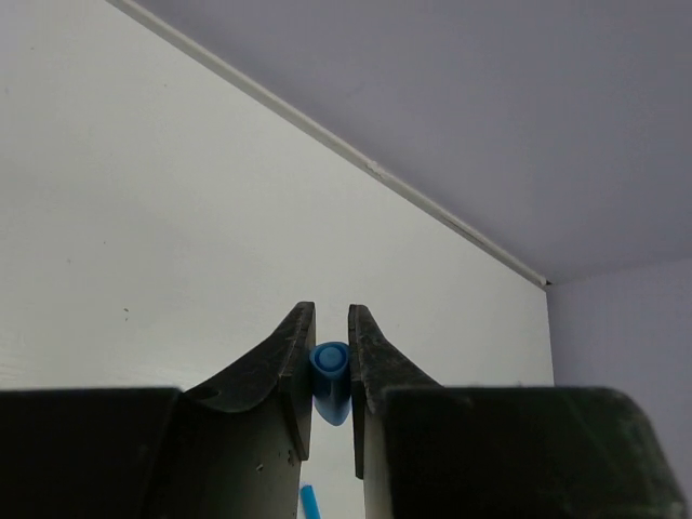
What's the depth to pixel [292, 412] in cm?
8.5
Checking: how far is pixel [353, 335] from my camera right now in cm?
10.9
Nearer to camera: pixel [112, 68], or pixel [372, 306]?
pixel [112, 68]
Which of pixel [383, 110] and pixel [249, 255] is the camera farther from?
pixel [383, 110]
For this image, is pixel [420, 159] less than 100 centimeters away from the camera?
yep
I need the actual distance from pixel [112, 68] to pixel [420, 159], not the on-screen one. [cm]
37.8
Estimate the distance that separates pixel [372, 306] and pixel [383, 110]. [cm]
23.8
